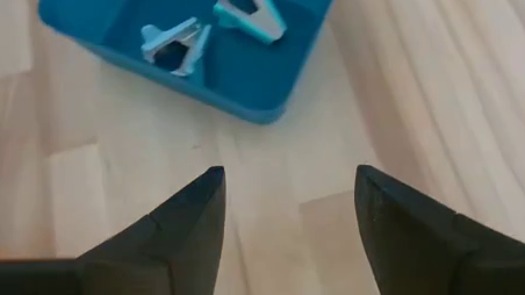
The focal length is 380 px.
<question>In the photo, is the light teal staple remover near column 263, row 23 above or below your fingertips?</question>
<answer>above</answer>
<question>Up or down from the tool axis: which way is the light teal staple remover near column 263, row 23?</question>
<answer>up</answer>
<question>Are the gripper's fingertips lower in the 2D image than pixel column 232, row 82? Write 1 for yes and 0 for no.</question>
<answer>1</answer>
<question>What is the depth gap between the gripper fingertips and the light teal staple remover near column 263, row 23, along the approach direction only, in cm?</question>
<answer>20.4 cm</answer>
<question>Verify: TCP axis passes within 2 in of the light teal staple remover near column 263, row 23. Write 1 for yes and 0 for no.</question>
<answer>1</answer>
